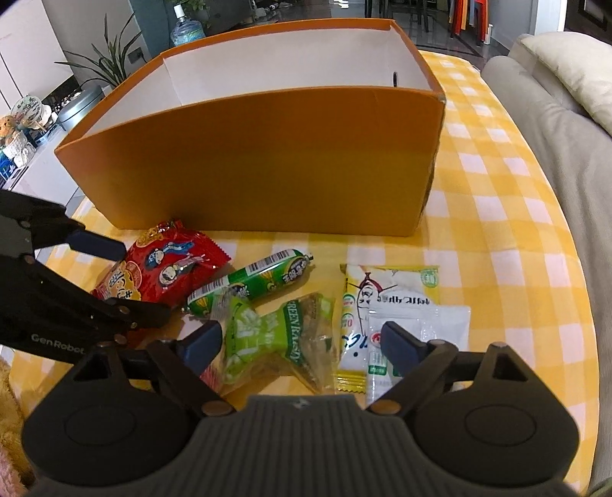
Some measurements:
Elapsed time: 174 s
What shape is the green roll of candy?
It is a long, thin cylinder.

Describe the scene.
A black robot gripper is over a table with a yellow and white checked cloth, where several colourful snack packets lie in front of an open orange-brown box. Another black robot arm is at the left. A grey sofa is on the right, and a plant and a water bottle are in the background.

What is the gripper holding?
A clear and green packet

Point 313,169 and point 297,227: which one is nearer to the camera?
point 313,169

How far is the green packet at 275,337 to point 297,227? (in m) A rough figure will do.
0.10 m

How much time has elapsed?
174 seconds have elapsed.

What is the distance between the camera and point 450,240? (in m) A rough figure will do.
0.20 m

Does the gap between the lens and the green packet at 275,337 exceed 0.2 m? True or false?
false

